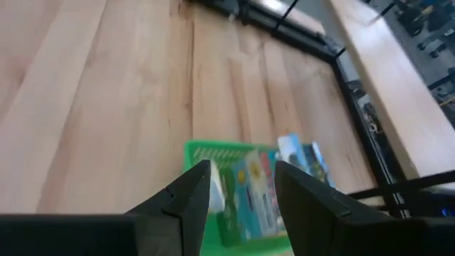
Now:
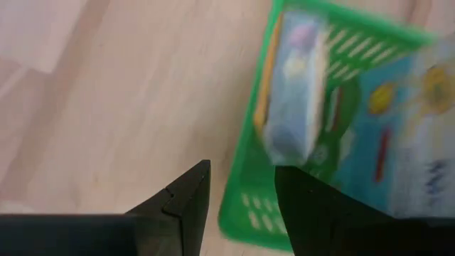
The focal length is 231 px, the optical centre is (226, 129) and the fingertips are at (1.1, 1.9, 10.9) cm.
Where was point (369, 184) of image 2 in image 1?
[250, 212]
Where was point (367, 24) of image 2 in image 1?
[223, 145]
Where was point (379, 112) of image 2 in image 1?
[242, 182]
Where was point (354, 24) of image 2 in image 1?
[219, 146]
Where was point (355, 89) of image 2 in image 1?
[231, 173]
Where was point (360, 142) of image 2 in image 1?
[241, 197]
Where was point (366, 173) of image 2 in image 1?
[247, 208]
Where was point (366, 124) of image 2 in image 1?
[240, 188]
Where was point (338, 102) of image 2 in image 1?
[225, 182]
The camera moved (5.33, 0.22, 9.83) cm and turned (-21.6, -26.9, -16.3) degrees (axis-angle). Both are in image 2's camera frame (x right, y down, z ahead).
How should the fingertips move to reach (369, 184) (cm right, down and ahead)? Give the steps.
In image 1: (250, 212)
Lens distortion: too large to triangulate
Depth by eye ≈ 9.0 cm
Right of the camera = (x - centre x) * depth / focal length = (369 - 226) * 9.0 / 231 = 5.6 cm
Down from the camera = (y - centre y) * depth / focal length = (184 - 129) * 9.0 / 231 = 2.1 cm
From the fingertips = (right, down, depth) - fingertips = (5.6, 2.1, 9.0) - (1.1, 1.9, 10.9) = (4.5, 0.2, -1.9) cm
Would closing now pinch that exact spot? maybe
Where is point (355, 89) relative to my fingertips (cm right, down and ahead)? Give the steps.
In image 1: (231, 173)
Lens distortion: too large to triangulate
Depth by eye ≈ 11.4 cm
Right of the camera = (x - centre x) * depth / focal length = (355 - 226) * 11.4 / 231 = 6.4 cm
Down from the camera = (y - centre y) * depth / focal length = (89 - 129) * 11.4 / 231 = -2.0 cm
From the fingertips = (right, down, depth) - fingertips = (6.4, -2.0, 11.4) - (1.1, 1.9, 10.9) = (5.3, -3.9, 0.5) cm
Would closing now pinch that exact spot? no
